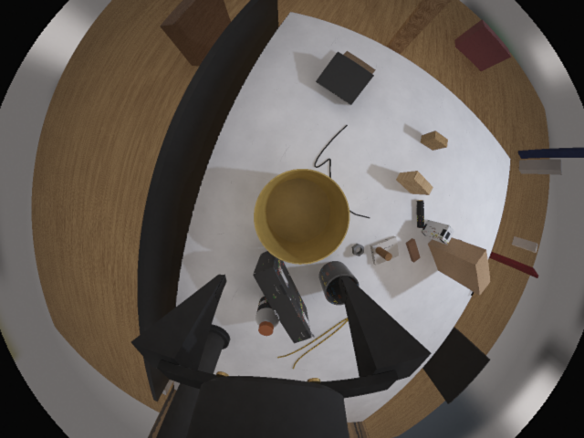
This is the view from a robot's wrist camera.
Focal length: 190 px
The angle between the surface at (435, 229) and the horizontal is 90°.
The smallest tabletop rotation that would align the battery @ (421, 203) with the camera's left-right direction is 83°.
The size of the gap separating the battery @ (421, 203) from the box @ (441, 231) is 0.9 centimetres.
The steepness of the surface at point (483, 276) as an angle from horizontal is 0°.
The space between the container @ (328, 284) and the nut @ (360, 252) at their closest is 3.2 centimetres.
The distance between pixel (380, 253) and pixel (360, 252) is 4.7 centimetres.
